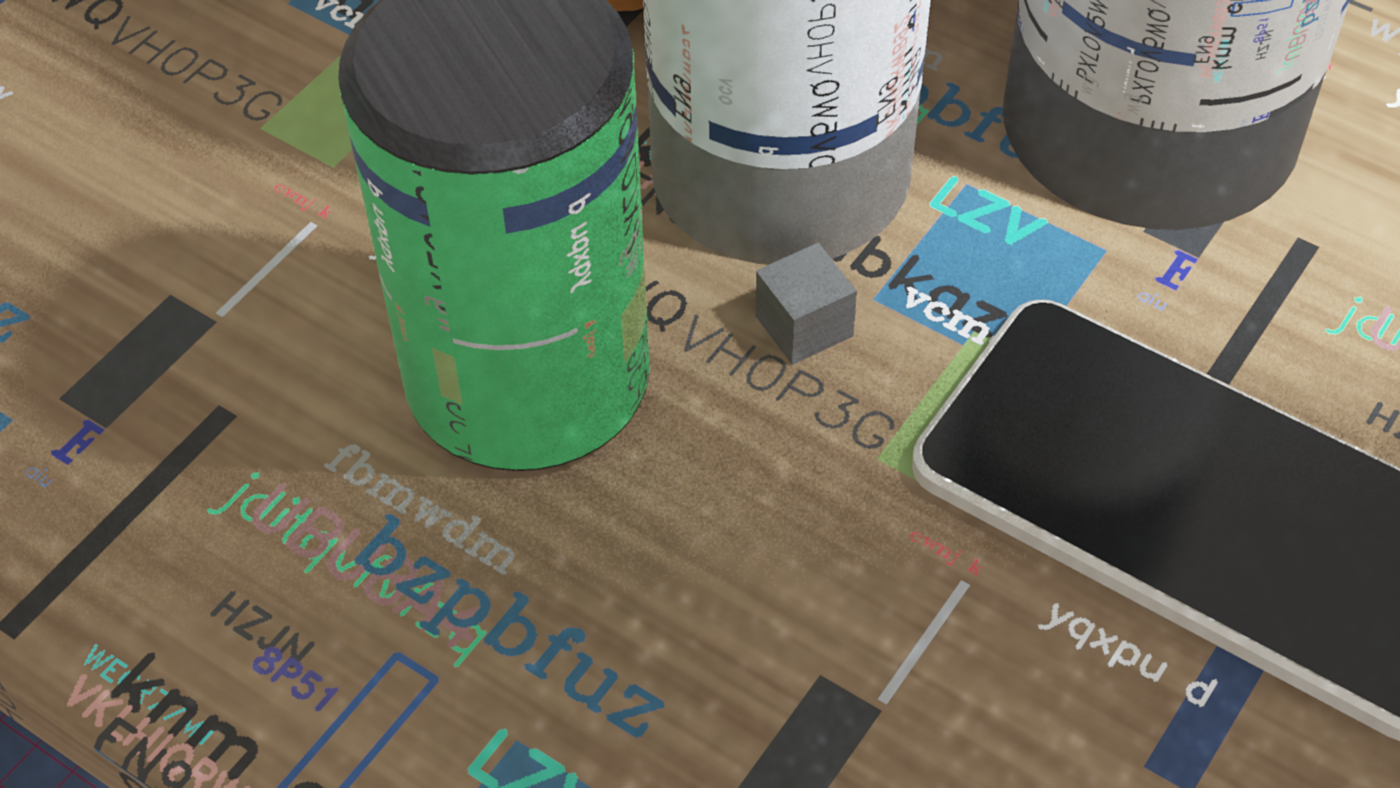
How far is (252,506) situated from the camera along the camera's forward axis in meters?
0.529

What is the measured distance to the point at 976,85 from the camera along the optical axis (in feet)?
2.021

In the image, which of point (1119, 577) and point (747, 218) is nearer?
point (1119, 577)

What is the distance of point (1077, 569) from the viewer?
1.681 ft

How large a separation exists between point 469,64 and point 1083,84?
0.184 metres

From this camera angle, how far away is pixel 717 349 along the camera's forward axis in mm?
558

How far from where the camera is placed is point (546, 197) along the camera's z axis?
0.449 metres

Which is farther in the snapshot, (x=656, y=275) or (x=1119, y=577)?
(x=656, y=275)

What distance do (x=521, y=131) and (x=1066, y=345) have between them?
0.179m

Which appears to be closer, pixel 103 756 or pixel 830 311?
pixel 103 756

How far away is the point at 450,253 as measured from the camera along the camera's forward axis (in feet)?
1.515

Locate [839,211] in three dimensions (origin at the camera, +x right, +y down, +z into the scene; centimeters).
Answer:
(3.8, -5.0, 56.1)

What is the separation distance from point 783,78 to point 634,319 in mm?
72

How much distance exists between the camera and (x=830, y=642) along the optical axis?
0.503 m

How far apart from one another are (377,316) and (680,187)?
9.1 centimetres

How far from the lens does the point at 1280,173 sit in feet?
1.907

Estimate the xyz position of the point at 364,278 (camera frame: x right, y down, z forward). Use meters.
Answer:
(-0.094, -0.032, 0.574)
